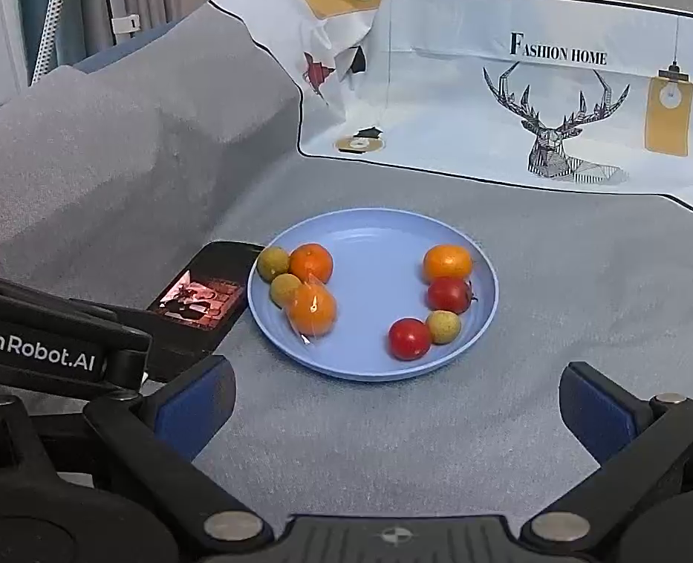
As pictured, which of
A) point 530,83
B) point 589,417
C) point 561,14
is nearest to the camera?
point 589,417

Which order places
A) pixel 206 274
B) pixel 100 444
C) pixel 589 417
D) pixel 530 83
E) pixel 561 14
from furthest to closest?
pixel 530 83 > pixel 561 14 > pixel 206 274 > pixel 589 417 > pixel 100 444

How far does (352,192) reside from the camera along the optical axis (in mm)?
590

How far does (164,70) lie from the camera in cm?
48.4

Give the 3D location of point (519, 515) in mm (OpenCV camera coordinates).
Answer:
(100, 143, 303)

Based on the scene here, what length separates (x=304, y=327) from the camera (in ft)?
1.363

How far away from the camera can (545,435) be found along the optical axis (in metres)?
0.348

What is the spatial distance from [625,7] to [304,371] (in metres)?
0.577

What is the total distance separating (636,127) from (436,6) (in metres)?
0.310

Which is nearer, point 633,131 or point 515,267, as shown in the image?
point 515,267

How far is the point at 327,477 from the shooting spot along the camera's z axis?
1.093 feet

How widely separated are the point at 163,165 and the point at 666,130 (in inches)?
23.58

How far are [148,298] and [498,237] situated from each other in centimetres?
32.9

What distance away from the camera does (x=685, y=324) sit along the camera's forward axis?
0.411 metres

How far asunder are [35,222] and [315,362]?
22.0 cm

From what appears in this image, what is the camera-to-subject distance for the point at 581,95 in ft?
2.123

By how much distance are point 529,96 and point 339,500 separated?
1.874 feet

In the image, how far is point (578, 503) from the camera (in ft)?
0.205

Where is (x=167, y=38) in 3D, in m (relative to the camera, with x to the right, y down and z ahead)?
(-0.191, -0.247, 0.519)

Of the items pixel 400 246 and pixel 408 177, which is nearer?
pixel 400 246

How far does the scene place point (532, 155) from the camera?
0.637m

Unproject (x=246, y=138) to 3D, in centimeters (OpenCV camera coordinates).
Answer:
(-10.2, -14.2, 54.2)
